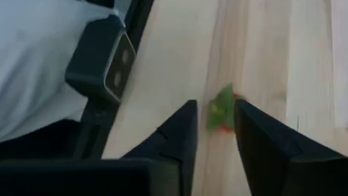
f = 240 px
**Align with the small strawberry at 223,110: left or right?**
right

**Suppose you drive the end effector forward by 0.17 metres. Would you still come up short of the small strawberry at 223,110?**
no

